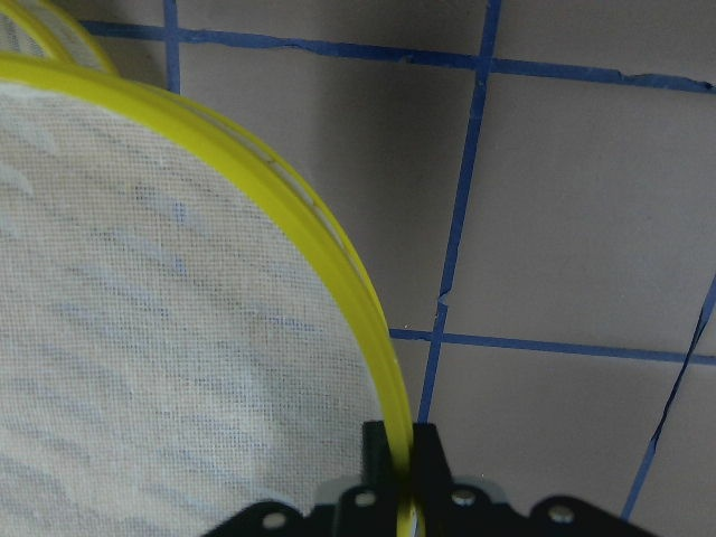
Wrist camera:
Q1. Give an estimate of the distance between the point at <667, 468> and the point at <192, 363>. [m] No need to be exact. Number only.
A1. 0.55

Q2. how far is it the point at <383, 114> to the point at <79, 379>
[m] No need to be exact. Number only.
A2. 0.31

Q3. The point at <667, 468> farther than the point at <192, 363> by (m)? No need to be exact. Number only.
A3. 0.37

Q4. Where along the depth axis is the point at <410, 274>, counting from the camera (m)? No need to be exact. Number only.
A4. 0.46

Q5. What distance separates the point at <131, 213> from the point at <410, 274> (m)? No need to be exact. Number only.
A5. 0.33

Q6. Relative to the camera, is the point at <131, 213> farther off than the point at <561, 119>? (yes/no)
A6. no

